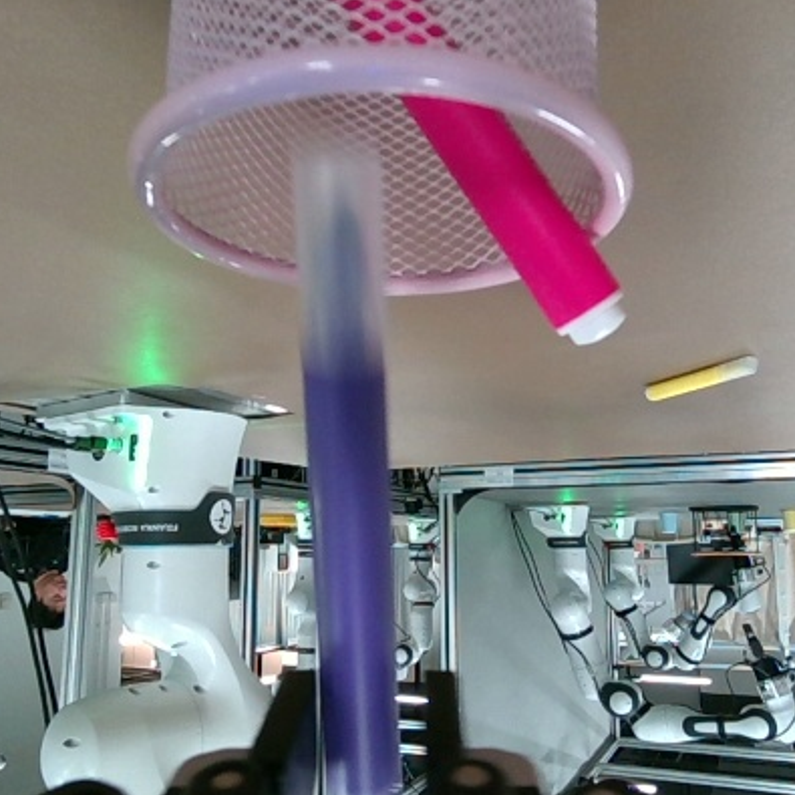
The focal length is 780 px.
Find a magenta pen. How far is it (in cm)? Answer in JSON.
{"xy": [500, 196], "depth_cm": 15.5}
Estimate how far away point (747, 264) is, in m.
0.441
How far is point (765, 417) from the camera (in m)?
0.999
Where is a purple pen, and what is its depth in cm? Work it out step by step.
Location: (351, 534)
Opposite edges: (310, 487), (389, 484)
Apparent size = √((389 - 310)² + (487 - 484)²) = 79 px
Actual size ≈ 1.4 cm
Distance from the camera = focal length × actual size / apparent size = 780 × 1.4 / 79 = 13.8 cm
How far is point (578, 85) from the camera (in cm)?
15.0
